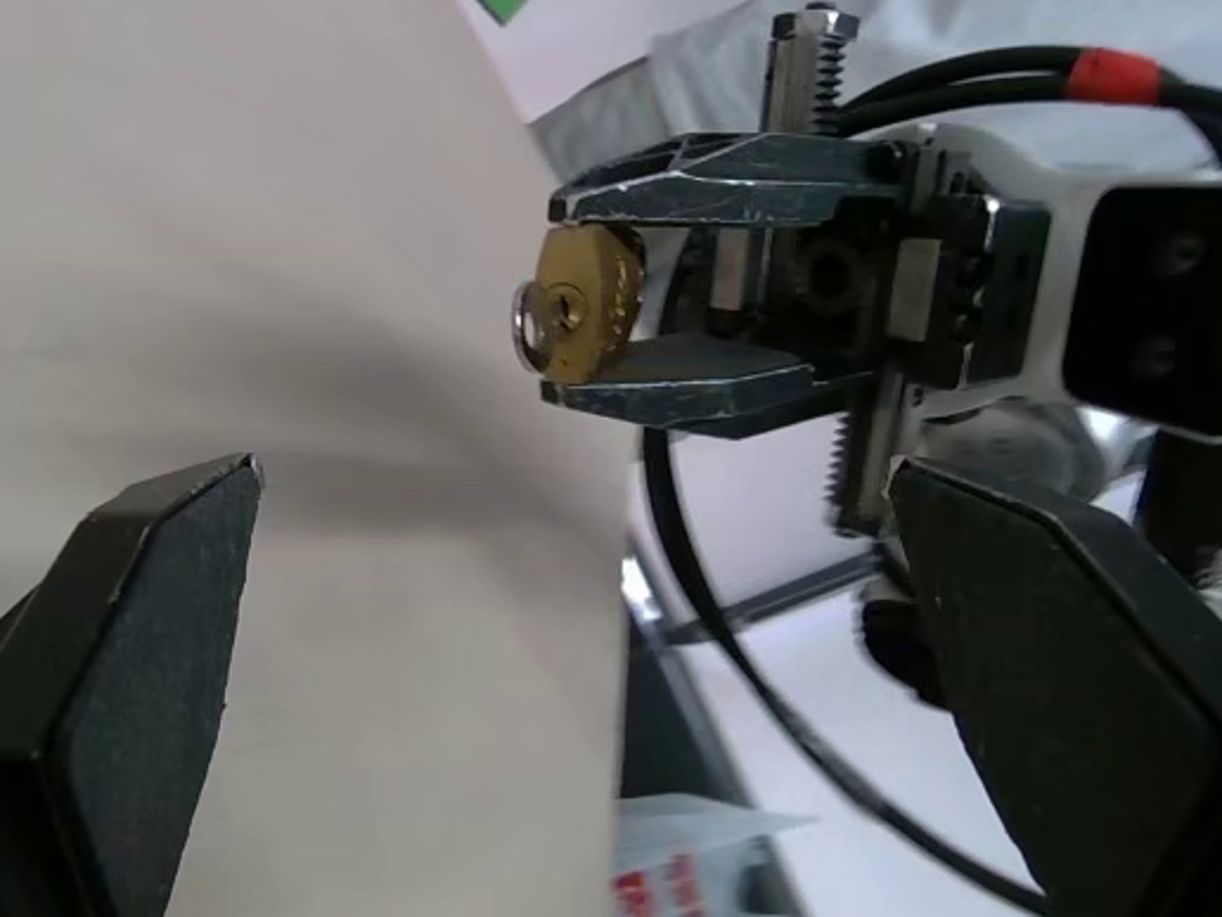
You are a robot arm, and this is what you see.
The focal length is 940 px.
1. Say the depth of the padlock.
0.137 m
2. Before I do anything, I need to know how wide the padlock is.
0.017 m
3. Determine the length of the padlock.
0.025 m
